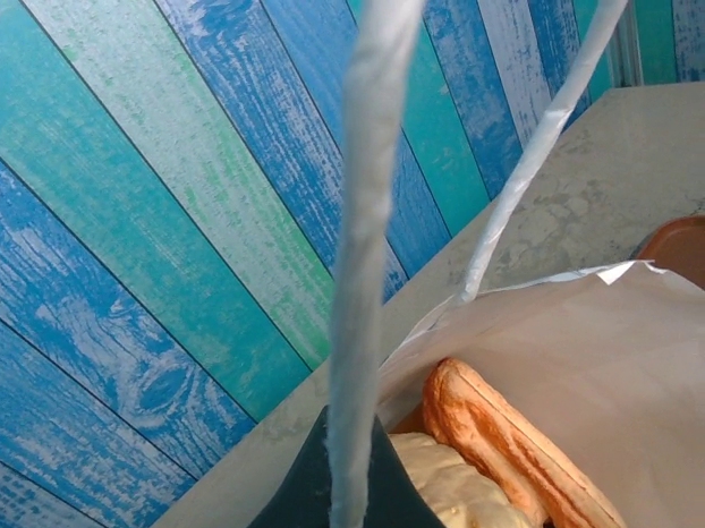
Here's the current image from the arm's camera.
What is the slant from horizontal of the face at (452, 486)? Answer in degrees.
26
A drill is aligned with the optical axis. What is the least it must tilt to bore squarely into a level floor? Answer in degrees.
59
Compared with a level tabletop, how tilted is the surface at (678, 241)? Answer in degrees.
1
